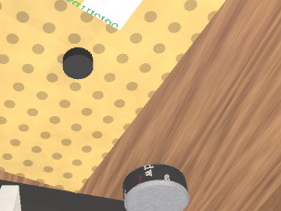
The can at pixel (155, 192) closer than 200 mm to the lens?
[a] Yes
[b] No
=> [b] No
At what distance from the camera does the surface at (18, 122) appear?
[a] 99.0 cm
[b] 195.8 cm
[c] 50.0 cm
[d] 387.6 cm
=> [c] 50.0 cm
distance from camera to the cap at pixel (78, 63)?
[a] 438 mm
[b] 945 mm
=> [a] 438 mm
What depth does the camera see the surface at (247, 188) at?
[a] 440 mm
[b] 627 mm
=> [b] 627 mm
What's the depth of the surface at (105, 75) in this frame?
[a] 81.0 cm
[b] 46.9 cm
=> [b] 46.9 cm
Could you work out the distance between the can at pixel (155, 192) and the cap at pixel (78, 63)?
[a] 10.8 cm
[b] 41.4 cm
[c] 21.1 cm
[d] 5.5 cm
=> [c] 21.1 cm
